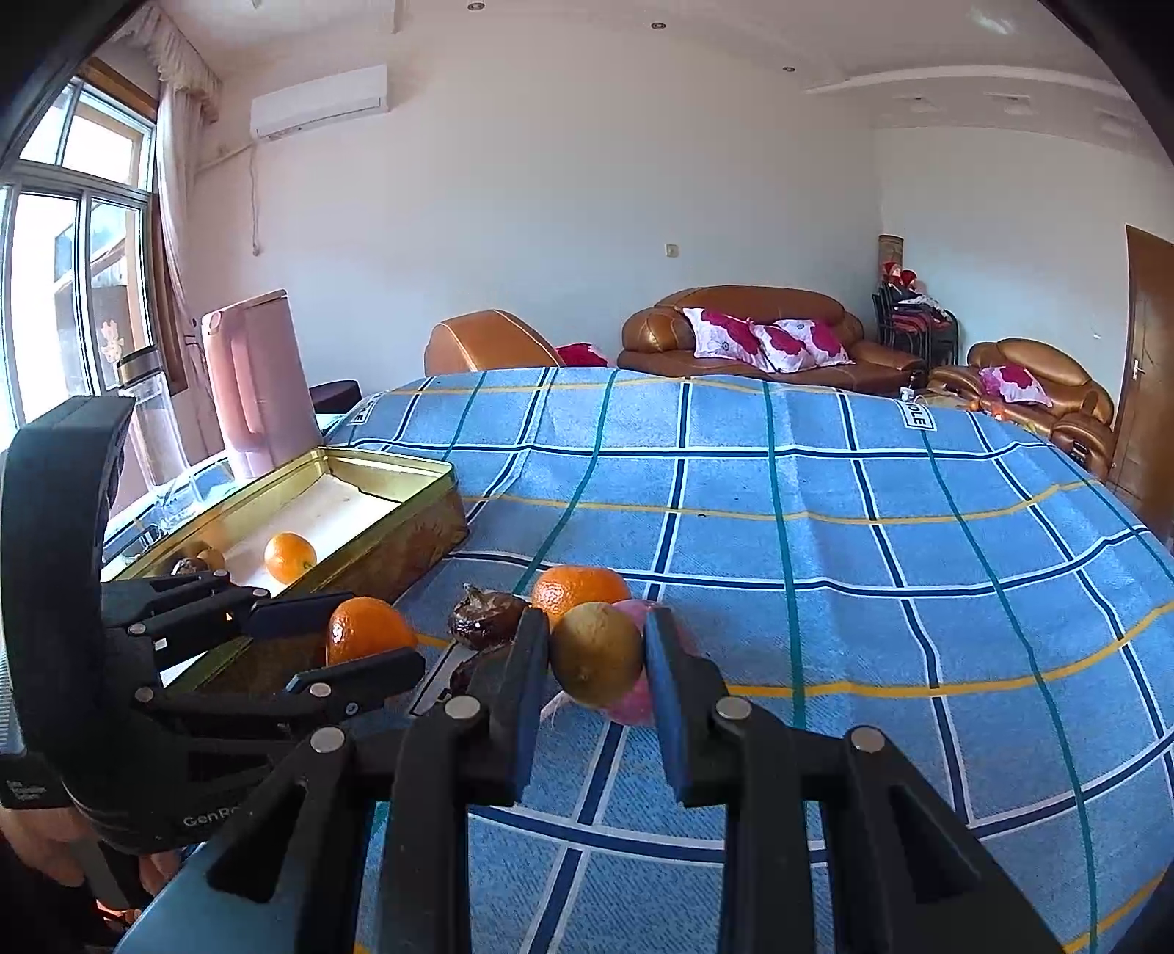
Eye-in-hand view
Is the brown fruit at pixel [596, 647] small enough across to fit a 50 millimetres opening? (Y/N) Y
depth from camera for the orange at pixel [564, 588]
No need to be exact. 204 millimetres
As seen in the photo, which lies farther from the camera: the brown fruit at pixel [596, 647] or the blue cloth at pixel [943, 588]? the blue cloth
